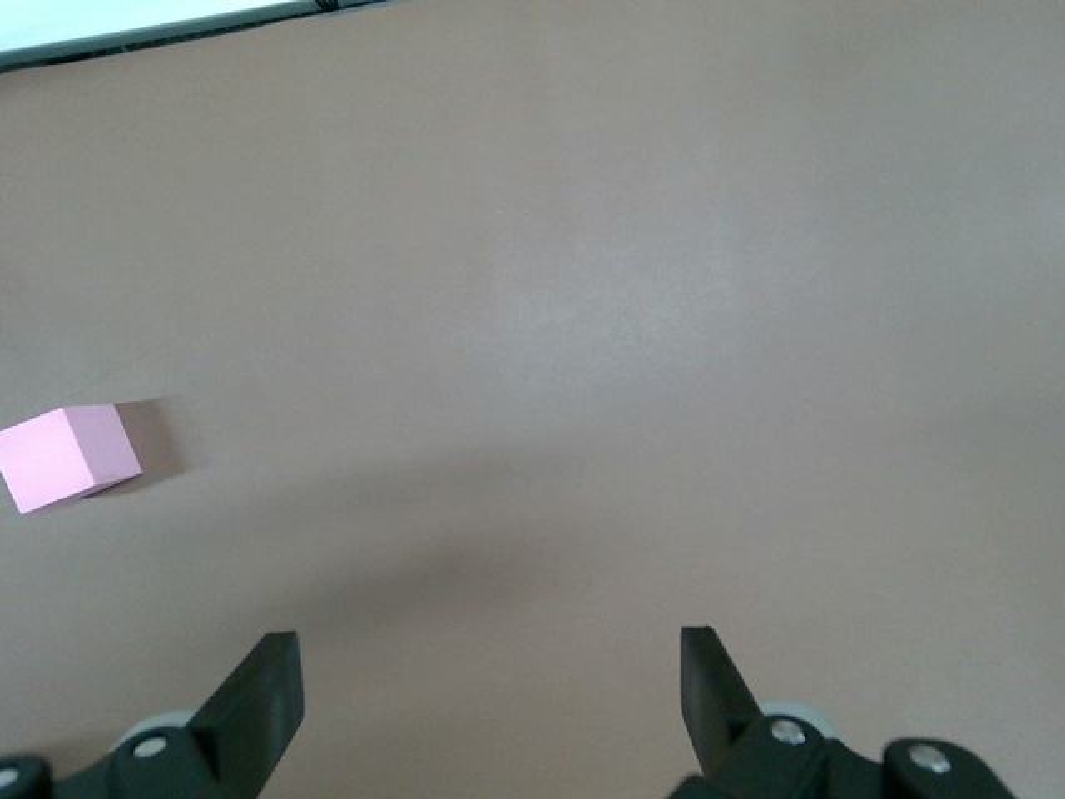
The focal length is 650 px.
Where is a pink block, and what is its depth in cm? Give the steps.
Position in the image: (69, 453)
Opposite edges: (48, 414), (80, 494)
Size in pixels = √((80 - 48)² + (494 - 414)²) = 86 px
Physical size ≈ 6.3 cm
Depth = focal length × physical size / size in pixels = 650 × 6.3 / 86 = 47.6 cm
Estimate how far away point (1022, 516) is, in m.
0.544
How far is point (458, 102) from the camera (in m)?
0.528
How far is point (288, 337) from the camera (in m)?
0.529
